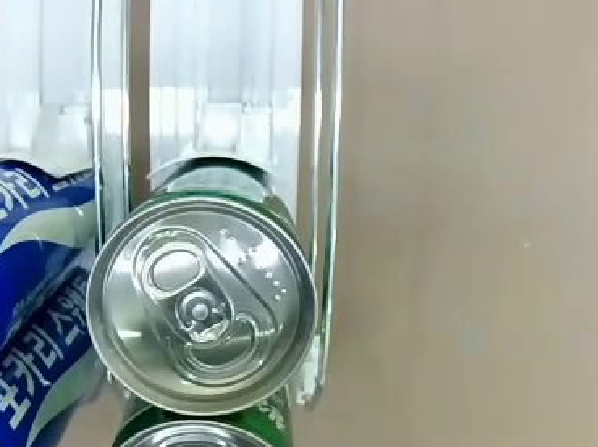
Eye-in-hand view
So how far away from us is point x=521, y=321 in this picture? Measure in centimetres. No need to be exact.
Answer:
29 centimetres.
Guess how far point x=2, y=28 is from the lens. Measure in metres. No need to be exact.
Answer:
The camera is 0.23 metres from point x=2, y=28.
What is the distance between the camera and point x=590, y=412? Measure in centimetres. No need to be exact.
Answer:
Approximately 31 centimetres.
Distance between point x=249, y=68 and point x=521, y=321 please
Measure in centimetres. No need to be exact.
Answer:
I get 18 centimetres.
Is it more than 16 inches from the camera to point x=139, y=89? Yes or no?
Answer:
No
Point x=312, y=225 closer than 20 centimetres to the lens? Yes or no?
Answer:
No
